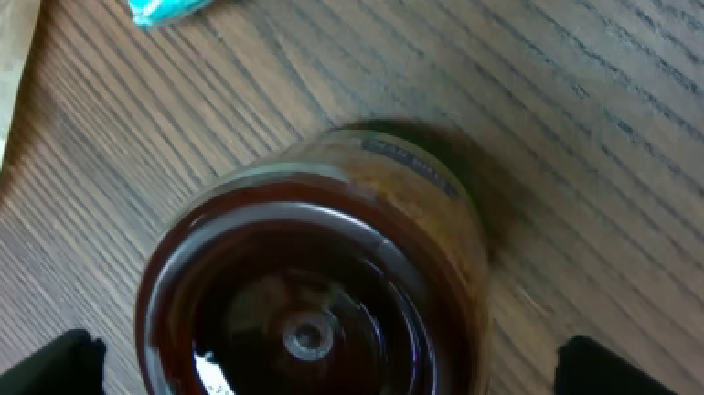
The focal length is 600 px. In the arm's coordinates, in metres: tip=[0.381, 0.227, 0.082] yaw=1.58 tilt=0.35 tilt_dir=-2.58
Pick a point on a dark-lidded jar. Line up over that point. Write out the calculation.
Dark-lidded jar: pixel (309, 320)
Going straight down, the gripper lands at: (350, 345)
Offset right in the picture ≈ -0.008 m
Offset up in the picture ≈ 0.003 m
Picture right, in the arm's axes = (cos(yaw), sin(yaw)) = (cos(1.58), sin(1.58)) = (-0.009, 1.000)
Picture up, in the arm's axes = (-sin(yaw), cos(yaw)) = (-1.000, -0.009)
Move = offset right * picture right + offset up * picture up = -0.008 * (-0.009, 1.000) + 0.003 * (-1.000, -0.009) = (-0.003, -0.008) m
Target = tip + move = (0.381, 0.227) + (-0.003, -0.008) = (0.378, 0.219) m
Length of the move = sqrt((-0.003)^2 + (-0.008)^2) = 0.009 m
Lined up before the move (within 0.02 m)? 0.009 < 0.02, so yes
